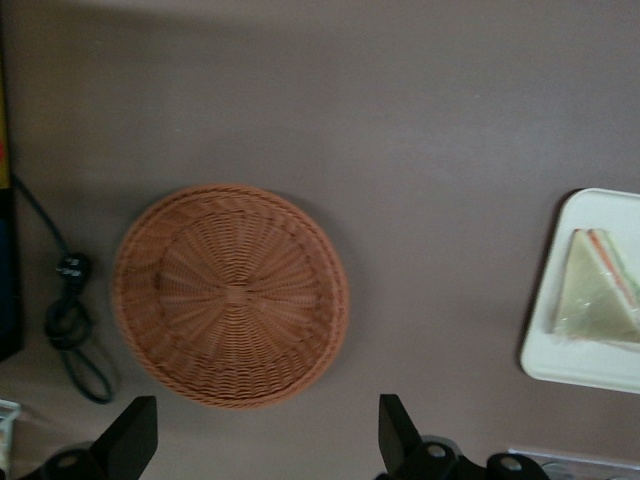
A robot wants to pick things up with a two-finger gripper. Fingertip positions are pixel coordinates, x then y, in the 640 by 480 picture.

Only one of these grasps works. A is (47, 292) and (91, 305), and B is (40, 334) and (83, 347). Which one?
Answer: A

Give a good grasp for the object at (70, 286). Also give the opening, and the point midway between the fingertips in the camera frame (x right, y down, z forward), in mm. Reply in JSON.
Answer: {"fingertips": [[49, 296], [89, 301]], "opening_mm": 56, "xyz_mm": [-352, 75, 536]}

